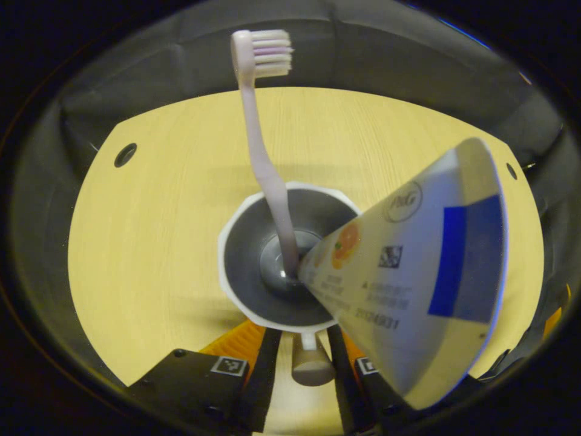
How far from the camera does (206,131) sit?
0.267 metres

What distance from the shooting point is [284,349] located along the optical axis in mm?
162

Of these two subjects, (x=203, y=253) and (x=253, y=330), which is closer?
(x=253, y=330)

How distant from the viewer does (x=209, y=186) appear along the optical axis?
0.758 ft

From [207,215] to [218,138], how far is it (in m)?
0.140

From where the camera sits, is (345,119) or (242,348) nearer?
(242,348)

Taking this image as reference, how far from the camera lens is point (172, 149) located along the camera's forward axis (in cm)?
25.8

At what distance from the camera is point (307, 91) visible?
297 mm

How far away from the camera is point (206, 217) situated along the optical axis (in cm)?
21.7

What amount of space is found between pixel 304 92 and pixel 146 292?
0.446m

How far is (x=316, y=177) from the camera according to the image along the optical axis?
0.757 feet

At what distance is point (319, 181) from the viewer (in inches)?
8.99

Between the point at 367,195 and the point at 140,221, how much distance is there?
310mm

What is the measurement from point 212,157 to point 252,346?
257 millimetres

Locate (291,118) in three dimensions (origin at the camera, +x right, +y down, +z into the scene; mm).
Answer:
(0, -176, 268)

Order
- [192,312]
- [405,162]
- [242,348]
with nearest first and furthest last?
[242,348]
[192,312]
[405,162]

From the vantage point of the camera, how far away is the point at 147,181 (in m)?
0.238

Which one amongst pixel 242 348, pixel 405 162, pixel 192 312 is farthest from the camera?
pixel 405 162

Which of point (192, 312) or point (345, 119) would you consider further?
point (345, 119)

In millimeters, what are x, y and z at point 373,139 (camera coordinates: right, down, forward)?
(125, -137, 255)

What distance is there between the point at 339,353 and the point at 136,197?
32.7 cm

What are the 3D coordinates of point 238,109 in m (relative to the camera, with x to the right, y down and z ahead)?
(-0.092, -0.214, 0.281)

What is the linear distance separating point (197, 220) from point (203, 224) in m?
0.012
